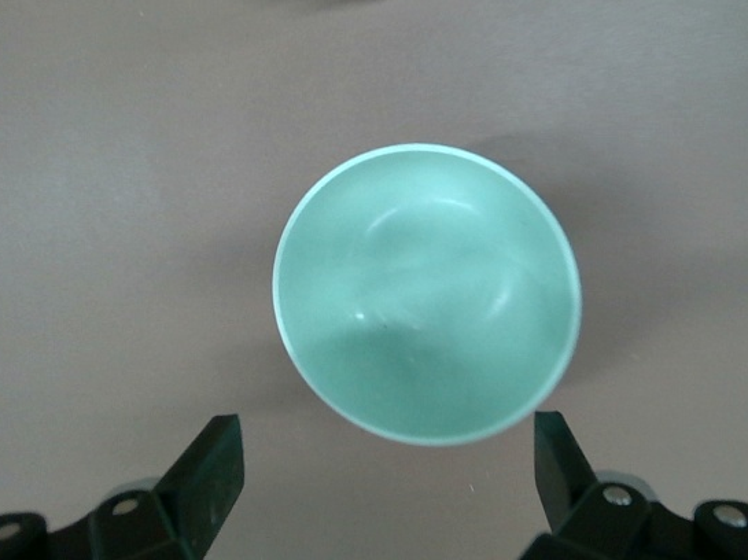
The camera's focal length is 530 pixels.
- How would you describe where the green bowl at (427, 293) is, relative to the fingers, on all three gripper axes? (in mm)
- 14mm right, then 15mm up, then 117mm forward
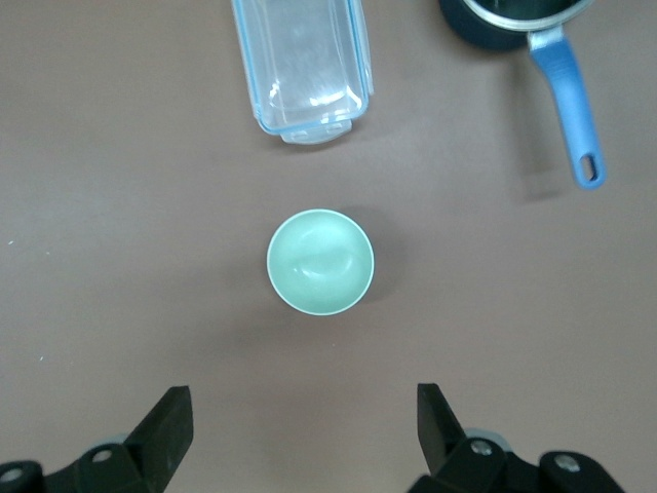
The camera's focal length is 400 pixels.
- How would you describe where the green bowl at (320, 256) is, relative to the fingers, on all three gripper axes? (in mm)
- 0mm right, then 5mm up, then 379mm forward
